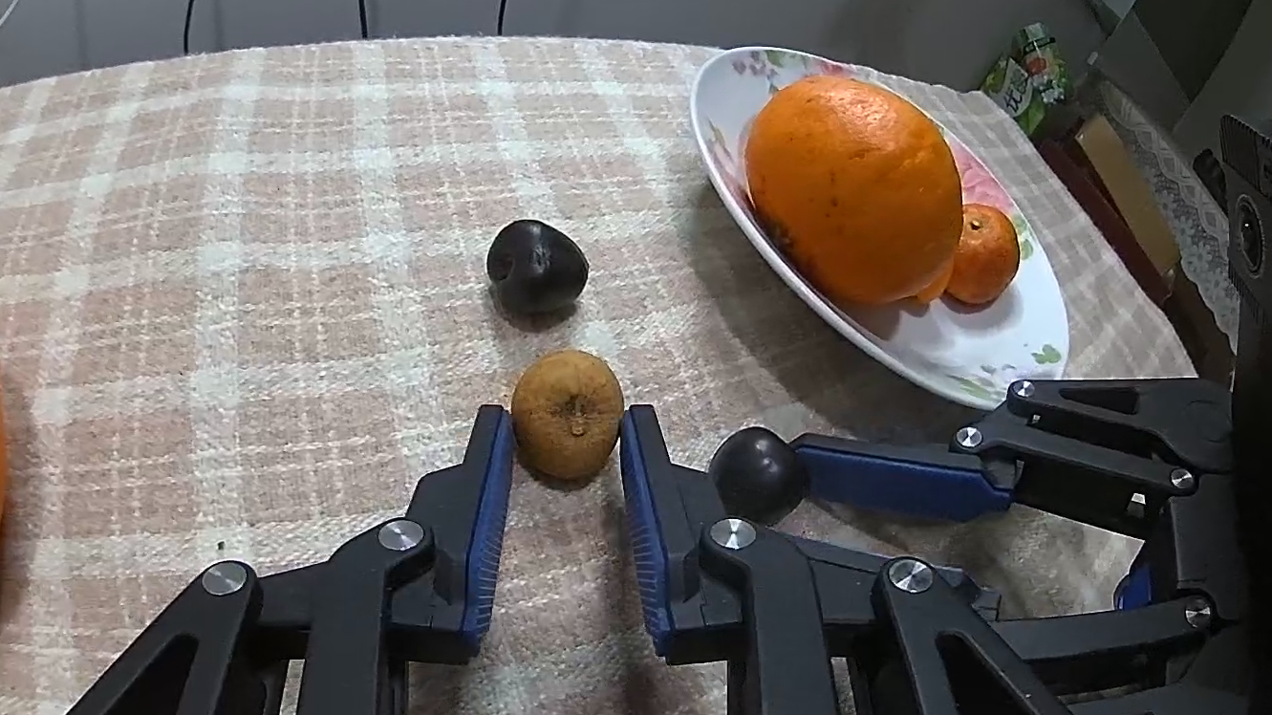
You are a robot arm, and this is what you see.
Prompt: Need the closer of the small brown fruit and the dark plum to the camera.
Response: The small brown fruit.

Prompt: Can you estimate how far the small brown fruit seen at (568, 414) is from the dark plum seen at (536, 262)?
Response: 42 mm.

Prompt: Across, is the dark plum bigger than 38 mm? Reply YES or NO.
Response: NO.

